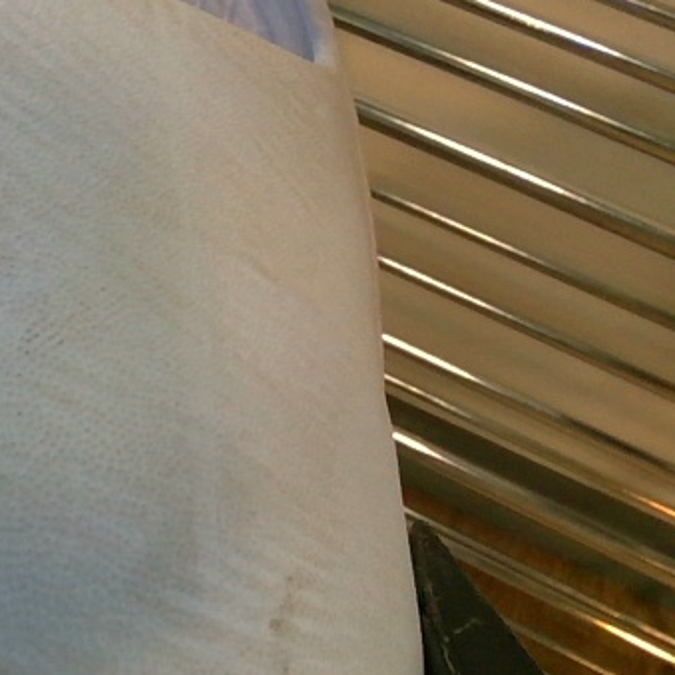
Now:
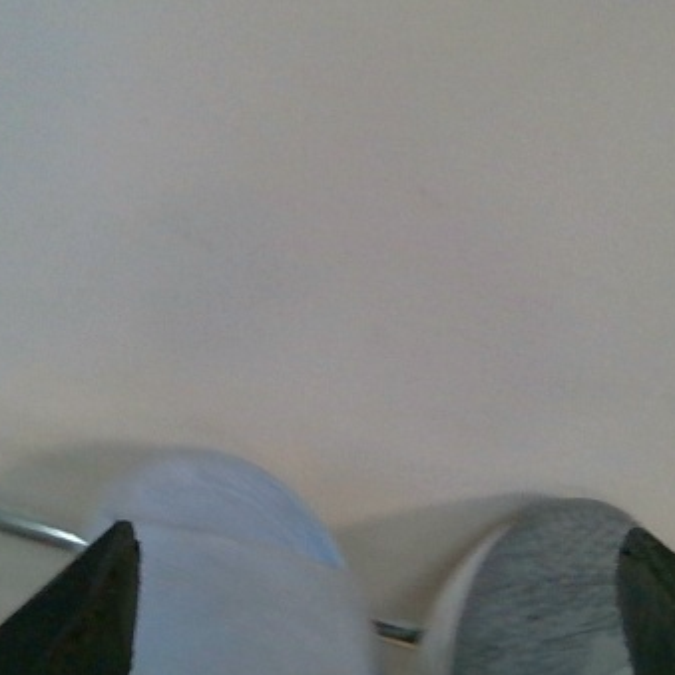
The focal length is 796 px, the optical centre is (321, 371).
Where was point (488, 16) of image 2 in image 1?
out of view
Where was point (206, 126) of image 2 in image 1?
out of view
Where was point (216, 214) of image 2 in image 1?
out of view
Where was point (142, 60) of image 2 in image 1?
out of view
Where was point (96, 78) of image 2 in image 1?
out of view
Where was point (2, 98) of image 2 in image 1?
out of view
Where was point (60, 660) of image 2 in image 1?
on the gripper
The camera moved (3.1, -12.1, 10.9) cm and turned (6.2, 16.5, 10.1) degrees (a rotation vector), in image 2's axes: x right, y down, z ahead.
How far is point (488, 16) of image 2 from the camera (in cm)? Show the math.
Match in image 1: out of view, so can't triangulate
Depth ≈ 17.9 cm
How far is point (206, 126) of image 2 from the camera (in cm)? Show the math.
Match in image 1: out of view, so can't triangulate
Depth ≈ 20.0 cm
